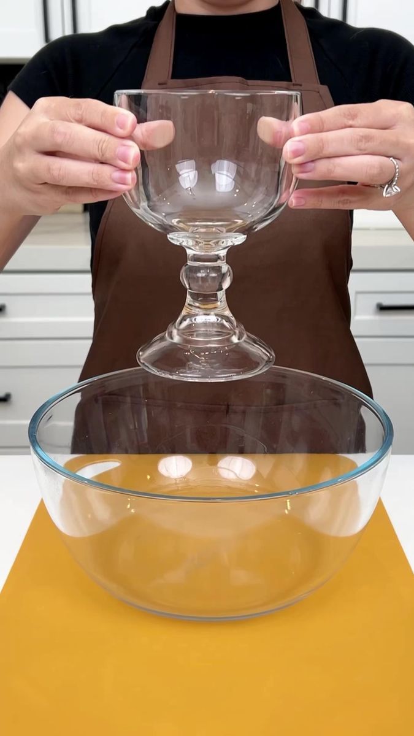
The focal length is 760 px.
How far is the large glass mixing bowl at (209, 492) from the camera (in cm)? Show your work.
Opposite edges: (29, 447), (392, 447)
True size: about 27.0 cm
Size in pixels = 392 - 29 = 363 px
Depth = focal length * true size / size in pixels = 760 * 27.0 / 363 = 56.5 cm
